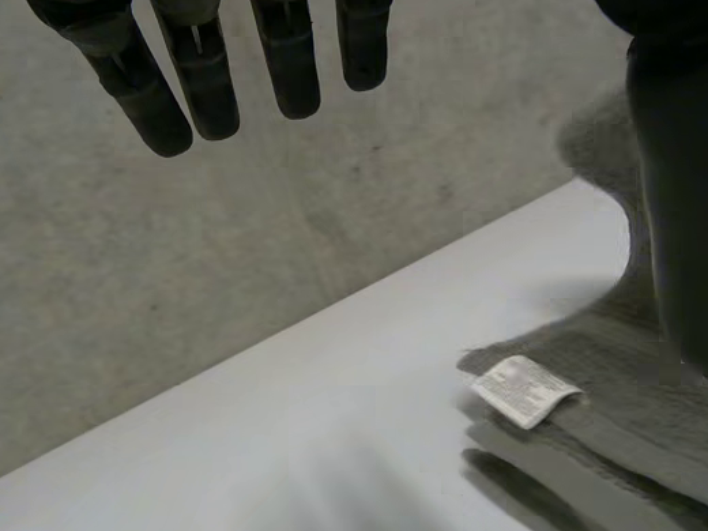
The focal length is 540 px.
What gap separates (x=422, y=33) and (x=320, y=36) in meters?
0.15

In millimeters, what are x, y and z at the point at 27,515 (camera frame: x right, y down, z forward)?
(-301, 231, 496)

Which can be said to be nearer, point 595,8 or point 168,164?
point 168,164

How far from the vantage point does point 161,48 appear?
625mm

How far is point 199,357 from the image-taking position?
67.7cm

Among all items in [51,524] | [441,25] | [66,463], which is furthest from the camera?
[441,25]

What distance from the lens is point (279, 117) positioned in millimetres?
681

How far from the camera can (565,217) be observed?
67.9 cm

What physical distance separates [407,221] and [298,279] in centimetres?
17.5

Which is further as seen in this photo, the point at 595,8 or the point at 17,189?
the point at 595,8

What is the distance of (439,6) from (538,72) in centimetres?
18.6

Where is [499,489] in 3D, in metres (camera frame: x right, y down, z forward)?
(0.079, 0.122, 0.283)

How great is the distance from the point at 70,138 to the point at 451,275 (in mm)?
461

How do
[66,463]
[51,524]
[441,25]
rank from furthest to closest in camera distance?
[441,25] → [66,463] → [51,524]

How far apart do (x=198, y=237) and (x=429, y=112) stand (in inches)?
14.03

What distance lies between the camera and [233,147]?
66.6cm

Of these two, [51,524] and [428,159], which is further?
[428,159]

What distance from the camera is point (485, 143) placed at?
782mm

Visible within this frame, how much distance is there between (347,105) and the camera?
2.323 feet

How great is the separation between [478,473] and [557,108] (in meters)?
0.68

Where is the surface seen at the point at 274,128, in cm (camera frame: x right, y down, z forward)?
(-9.9, -17.1, 68.0)

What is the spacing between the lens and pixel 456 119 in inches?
30.01

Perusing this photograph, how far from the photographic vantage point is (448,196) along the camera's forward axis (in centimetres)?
77.1
